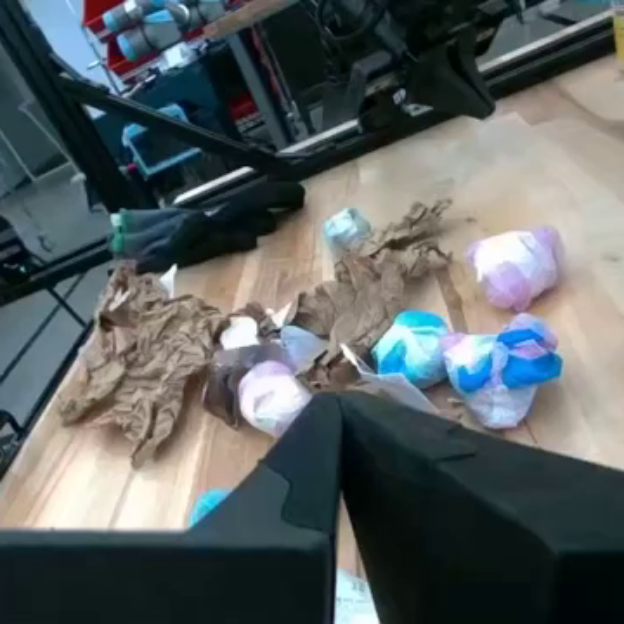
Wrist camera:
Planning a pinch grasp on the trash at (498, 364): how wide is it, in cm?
Approx. 5.1 cm.

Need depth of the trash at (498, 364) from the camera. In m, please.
Approx. 0.267 m.

